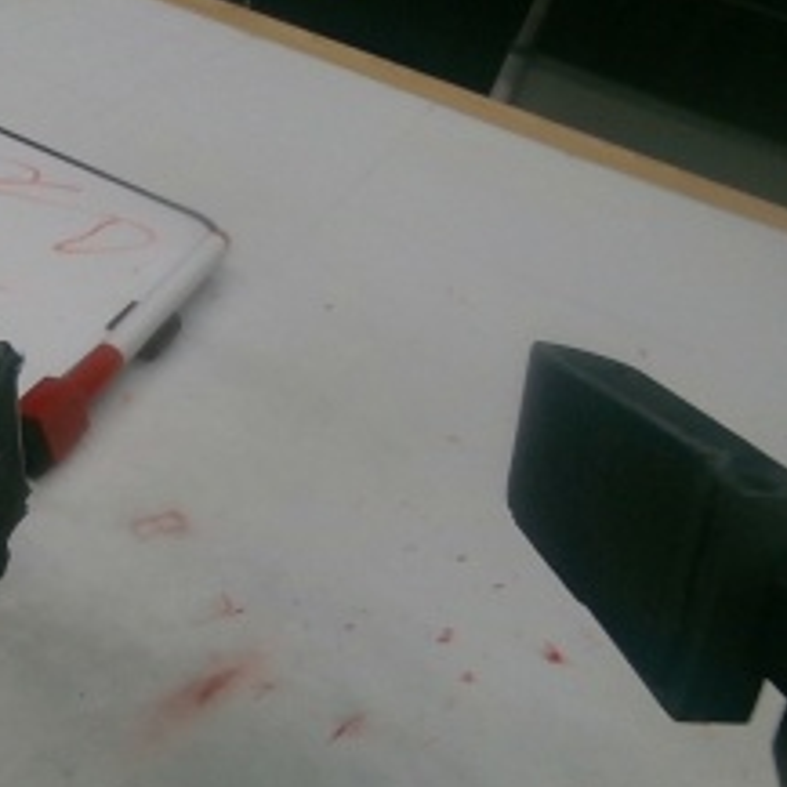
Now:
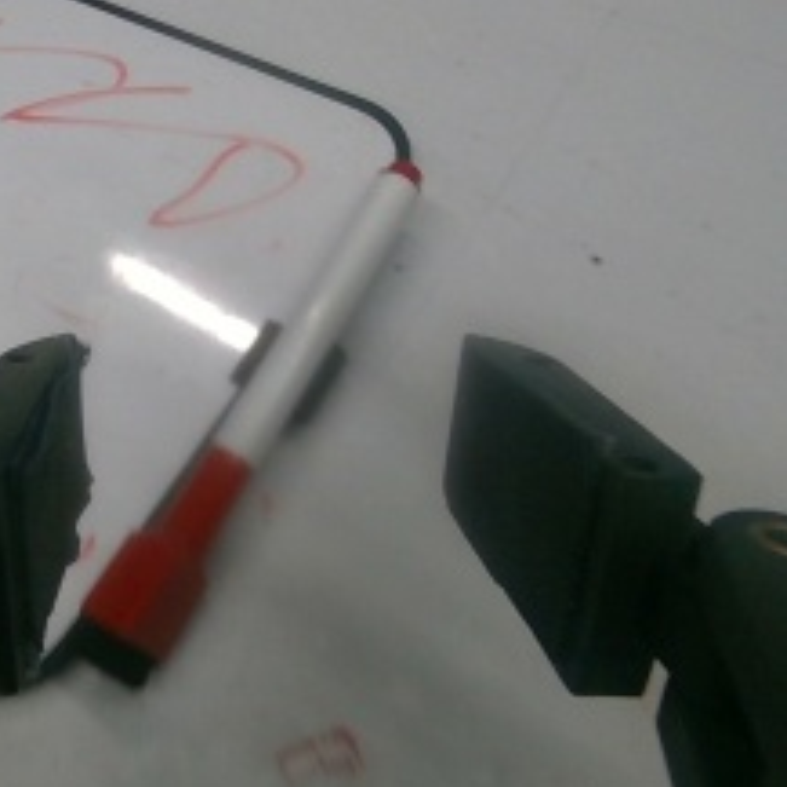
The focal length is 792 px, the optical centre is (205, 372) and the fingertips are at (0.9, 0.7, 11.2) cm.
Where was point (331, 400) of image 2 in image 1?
[169, 350]
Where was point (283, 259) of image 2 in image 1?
[140, 277]
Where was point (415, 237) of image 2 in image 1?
[220, 281]
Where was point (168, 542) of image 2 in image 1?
[70, 385]
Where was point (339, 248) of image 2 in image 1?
[177, 270]
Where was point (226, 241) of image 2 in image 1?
[103, 263]
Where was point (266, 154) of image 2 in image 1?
[131, 227]
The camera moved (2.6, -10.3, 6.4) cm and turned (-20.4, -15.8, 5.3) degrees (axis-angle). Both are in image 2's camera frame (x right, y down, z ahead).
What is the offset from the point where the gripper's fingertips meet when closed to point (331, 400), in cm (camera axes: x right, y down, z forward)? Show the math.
Match in image 1: (169, 350)
Lens distortion: small
Corrected for the turn = (169, 350) rotated by (20.4, 15.8, -5.3) degrees = (382, 39)
Disparity in y = 39 - 400 = -361 px
Pixels from centre = 39 - 372 = -333 px
Depth = (focal length × move down - pixels from centre × move ahead) / disparity = (792 × (-10.3) - (-333) × 6.4) / (-361) = (-8157.6 - (-2131.2)) / (-361) = -6026.4 / (-361) = 16.7 cm
Right of the camera = (x - centre x) × depth / focal length = (331 - 205) × 16.7 / 792 = 2.7 cm
Down from the camera = (y - centre y) × depth / focal length = (400 - 372) × 16.7 / 792 = 0.6 cm
From the fingertips = (right, down, depth) - fingertips = (2.7, 0.6, 16.7) - (0.9, 0.7, 11.2) = (1.8, -0.1, 5.5) cm
Between the fingers? no
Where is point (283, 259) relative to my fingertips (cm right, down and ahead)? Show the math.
Match in image 1: (140, 277)
Lens distortion: small
Corrected for the turn = (140, 277) rotated by (20.4, 15.8, -5.3) degrees = (344, -44)
Disparity in y = -44 - 259 = -303 px
Pixels from centre = -44 - 372 = -416 px
Depth = (focal length × move down - pixels from centre × move ahead) / disparity = (792 × (-10.3) - (-416) × 6.4) / (-303) = (-8157.6 - (-2662.4)) / (-303) = -5495.2 / (-303) = 18.1 cm
Right of the camera = (x - centre x) × depth / focal length = (283 - 205) × 18.1 / 792 = 1.8 cm
Down from the camera = (y - centre y) × depth / focal length = (259 - 372) × 18.1 / 792 = -2.6 cm
From the fingertips = (right, down, depth) - fingertips = (1.8, -2.6, 18.1) - (0.9, 0.7, 11.2) = (0.9, -3.3, 6.9) cm
Between the fingers? no
